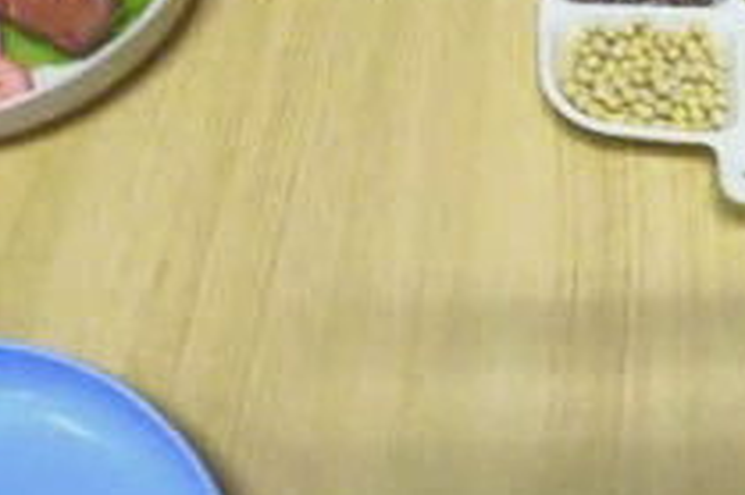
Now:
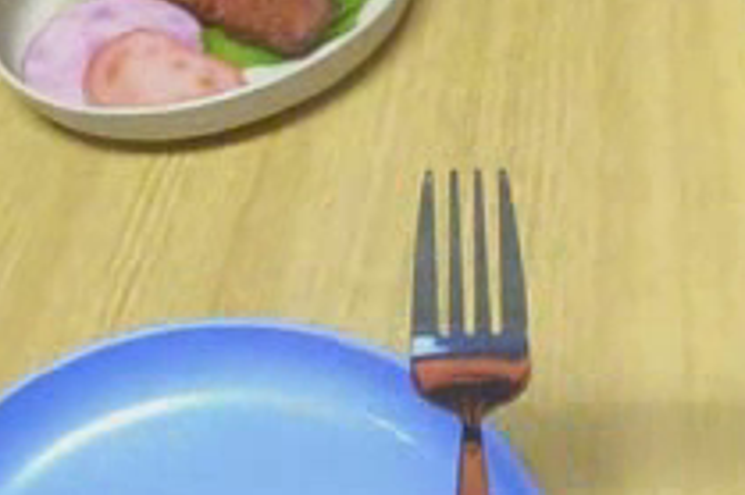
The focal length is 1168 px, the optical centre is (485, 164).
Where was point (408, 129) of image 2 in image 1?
[177, 134]
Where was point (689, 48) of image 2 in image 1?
[459, 49]
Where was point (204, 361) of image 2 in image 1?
out of view
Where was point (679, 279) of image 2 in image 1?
[411, 297]
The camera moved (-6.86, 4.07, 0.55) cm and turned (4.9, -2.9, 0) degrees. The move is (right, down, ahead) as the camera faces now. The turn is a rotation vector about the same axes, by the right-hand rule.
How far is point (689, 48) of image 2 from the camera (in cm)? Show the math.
Match in image 1: (459, 49)
Lens distortion: too large to triangulate
Estimated depth: about 47.0 cm
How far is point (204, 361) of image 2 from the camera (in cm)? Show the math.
Match in image 1: out of view, so can't triangulate
Estimated depth: about 34.8 cm
